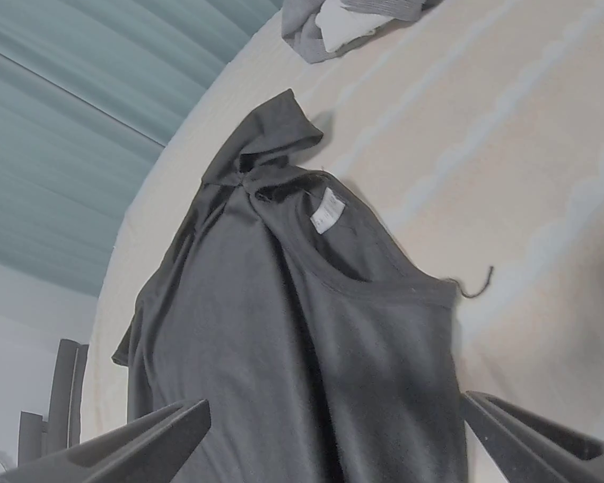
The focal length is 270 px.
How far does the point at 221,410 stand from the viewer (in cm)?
19.6

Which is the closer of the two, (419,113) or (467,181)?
(467,181)

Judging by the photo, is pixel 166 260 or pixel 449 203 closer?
pixel 449 203

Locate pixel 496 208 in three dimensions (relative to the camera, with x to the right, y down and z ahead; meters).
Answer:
(0.097, -0.018, 0.118)

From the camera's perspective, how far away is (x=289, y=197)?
22.7cm

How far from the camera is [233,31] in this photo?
1.20 metres

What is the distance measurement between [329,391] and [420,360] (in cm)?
5.4

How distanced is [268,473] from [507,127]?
0.838 ft

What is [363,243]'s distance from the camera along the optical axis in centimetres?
16.3

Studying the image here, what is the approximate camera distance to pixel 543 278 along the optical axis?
0.298 ft

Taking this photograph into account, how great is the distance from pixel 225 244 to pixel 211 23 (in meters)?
1.43

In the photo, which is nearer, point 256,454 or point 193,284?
point 256,454

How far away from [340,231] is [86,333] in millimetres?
2694

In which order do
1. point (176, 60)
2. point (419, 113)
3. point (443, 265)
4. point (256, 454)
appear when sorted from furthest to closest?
1. point (176, 60)
2. point (419, 113)
3. point (256, 454)
4. point (443, 265)

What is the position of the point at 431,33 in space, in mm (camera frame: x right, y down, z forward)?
(116, -199, 208)

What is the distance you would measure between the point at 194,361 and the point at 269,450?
138 mm

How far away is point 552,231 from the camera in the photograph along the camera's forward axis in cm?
9.4

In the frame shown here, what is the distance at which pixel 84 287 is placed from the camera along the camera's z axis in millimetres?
2082

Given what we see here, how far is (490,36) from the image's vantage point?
158mm

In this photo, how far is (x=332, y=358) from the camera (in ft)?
0.47

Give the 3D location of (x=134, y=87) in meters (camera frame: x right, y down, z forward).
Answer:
(-0.901, -0.827, 1.255)

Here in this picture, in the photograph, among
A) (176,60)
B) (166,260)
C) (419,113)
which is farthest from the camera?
(176,60)

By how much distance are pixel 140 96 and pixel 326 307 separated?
1667 millimetres
